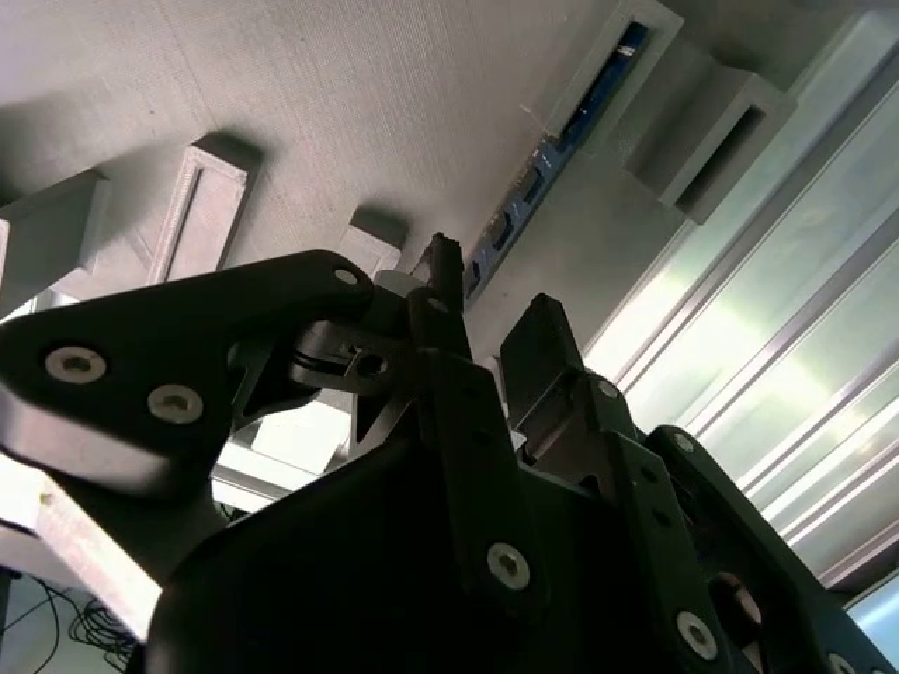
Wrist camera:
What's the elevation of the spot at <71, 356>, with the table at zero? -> 10.6 cm
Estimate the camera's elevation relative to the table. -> 16.5 cm
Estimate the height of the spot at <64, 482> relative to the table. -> 11.8 cm
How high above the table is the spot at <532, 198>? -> 2.6 cm
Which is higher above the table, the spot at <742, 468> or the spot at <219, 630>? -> the spot at <219, 630>
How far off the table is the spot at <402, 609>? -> 12.8 cm
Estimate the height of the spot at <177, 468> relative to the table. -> 11.7 cm
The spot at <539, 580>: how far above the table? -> 12.4 cm
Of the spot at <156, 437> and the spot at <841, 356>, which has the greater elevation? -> the spot at <156, 437>
